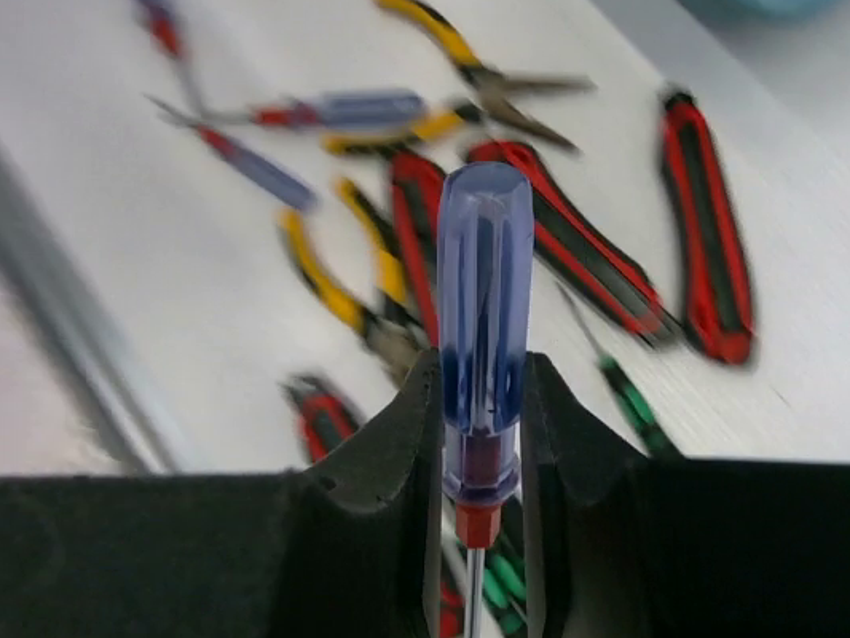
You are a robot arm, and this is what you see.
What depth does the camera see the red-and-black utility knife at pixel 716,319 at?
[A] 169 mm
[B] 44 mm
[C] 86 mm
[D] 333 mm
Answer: D
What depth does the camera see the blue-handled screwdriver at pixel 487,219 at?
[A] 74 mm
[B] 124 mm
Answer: B
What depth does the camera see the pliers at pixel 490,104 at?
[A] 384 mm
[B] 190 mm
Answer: A
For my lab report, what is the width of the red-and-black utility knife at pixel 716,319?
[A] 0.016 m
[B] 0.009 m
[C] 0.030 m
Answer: C
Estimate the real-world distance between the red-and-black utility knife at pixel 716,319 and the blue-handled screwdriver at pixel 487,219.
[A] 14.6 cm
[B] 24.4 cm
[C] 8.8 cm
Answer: B
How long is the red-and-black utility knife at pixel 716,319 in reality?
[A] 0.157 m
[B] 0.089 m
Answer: A
